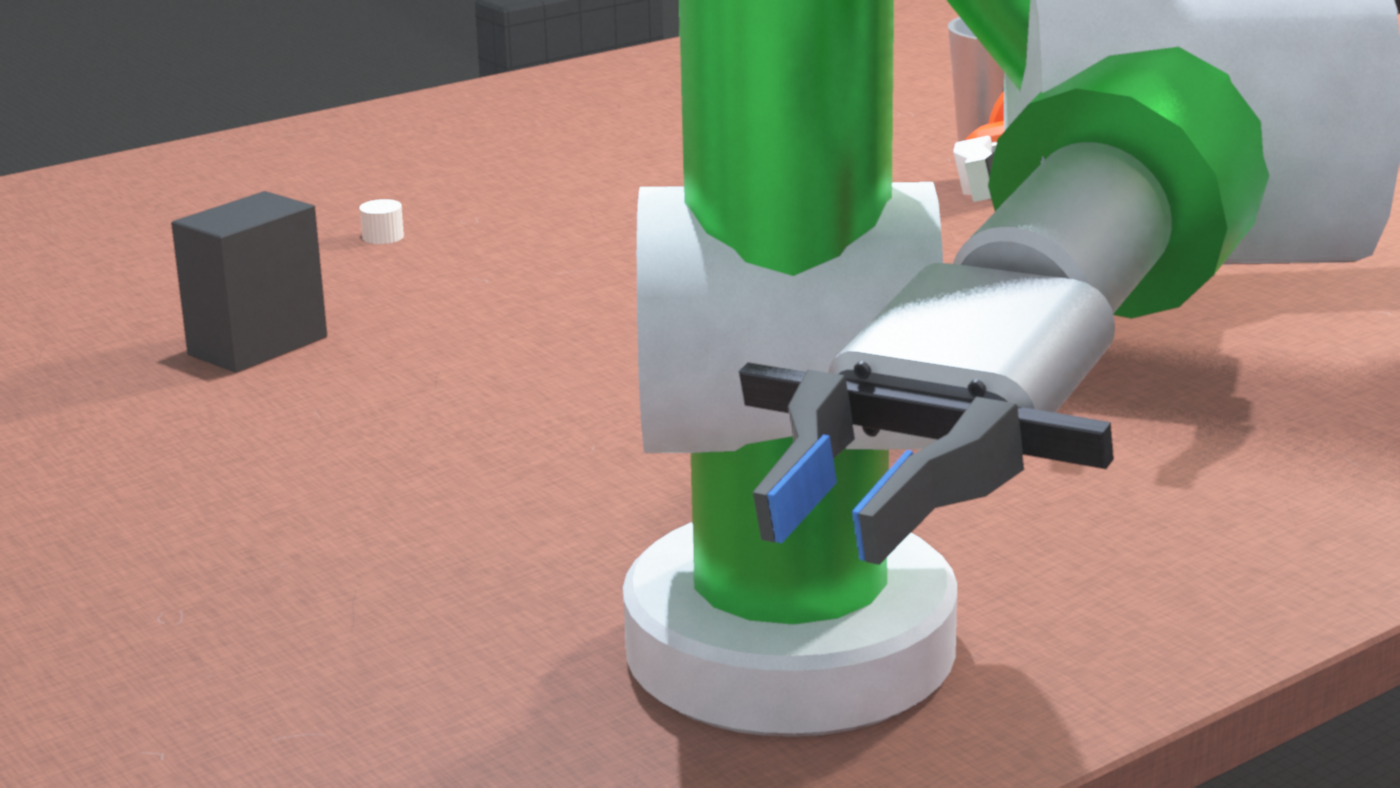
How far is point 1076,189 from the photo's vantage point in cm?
64.5

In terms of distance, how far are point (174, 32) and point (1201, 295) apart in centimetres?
347.8

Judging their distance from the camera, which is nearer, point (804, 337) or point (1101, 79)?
point (1101, 79)

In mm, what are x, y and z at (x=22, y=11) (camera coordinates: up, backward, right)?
(783, -4593, -1386)

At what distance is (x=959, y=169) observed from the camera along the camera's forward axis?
1.069 meters

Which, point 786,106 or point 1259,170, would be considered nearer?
point 1259,170

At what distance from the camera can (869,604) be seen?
86.5cm

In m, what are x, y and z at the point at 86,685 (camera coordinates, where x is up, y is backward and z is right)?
(-0.116, -0.891, -0.243)

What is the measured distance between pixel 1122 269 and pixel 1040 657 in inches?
11.43

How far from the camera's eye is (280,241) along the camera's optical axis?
1180 mm

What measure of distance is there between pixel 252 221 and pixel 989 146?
384 millimetres

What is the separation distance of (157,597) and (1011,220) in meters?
0.474

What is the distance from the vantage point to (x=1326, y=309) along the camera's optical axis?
122.9 centimetres

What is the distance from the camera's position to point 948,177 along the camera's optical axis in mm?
1453

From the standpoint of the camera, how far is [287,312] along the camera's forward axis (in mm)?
1196

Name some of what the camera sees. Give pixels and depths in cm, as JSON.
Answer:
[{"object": "box", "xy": [250, 280], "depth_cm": 117.1}]

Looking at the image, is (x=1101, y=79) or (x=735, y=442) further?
(x=735, y=442)

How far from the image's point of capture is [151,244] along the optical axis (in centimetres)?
136.9
